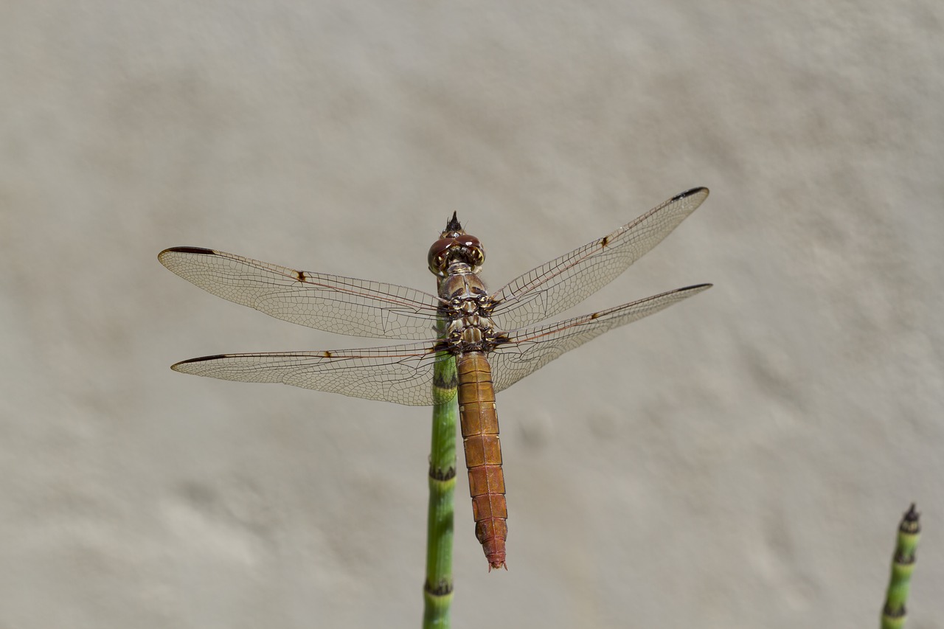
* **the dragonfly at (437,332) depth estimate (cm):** 19.4
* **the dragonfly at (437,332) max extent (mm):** 81
